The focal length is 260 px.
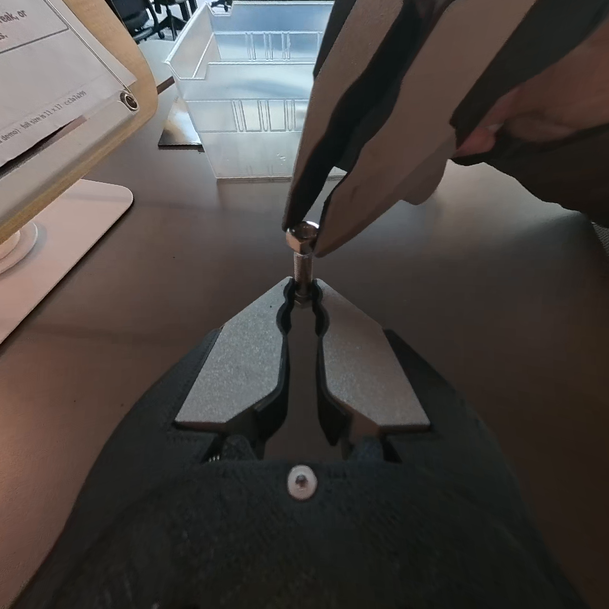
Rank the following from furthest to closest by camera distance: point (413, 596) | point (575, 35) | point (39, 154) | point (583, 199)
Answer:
point (583, 199)
point (39, 154)
point (575, 35)
point (413, 596)

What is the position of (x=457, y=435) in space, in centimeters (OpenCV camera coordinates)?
(3.7, 3.2, 6.2)

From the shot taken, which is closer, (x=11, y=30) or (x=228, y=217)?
(x=11, y=30)

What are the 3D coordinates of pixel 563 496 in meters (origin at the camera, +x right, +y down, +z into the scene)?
(0.140, 0.104, 0.138)

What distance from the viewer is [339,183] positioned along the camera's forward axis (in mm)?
99

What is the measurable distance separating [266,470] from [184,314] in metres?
0.171

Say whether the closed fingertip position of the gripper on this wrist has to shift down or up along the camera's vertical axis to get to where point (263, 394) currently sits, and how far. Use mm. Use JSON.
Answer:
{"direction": "down", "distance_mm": 40}

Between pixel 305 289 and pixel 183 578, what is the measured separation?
0.368ft

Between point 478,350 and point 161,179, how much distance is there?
0.351 metres

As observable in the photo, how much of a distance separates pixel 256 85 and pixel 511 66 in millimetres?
205

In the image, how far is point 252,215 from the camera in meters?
0.258

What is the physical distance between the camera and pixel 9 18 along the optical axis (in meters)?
0.151

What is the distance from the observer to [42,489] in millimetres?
138

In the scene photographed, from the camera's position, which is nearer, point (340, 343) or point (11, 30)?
point (340, 343)

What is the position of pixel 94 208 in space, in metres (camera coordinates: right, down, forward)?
(-0.211, -0.096, 0.257)

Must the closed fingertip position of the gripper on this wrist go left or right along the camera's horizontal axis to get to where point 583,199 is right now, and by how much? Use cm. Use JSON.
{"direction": "right", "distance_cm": 19.3}

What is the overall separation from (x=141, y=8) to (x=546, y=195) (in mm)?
3042

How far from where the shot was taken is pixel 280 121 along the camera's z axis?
0.781ft

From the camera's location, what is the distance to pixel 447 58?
0.080 m

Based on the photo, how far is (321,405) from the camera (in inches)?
3.01

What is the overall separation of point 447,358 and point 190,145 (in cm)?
37.5

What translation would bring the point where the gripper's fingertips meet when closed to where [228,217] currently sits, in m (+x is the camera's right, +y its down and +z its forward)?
(-0.076, -0.072, 0.104)

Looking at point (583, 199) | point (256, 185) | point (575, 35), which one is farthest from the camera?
point (256, 185)

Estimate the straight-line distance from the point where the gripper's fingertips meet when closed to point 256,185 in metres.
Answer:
0.185

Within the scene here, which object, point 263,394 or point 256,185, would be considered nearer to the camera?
point 263,394

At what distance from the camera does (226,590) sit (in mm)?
38

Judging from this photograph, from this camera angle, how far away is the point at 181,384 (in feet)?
0.242
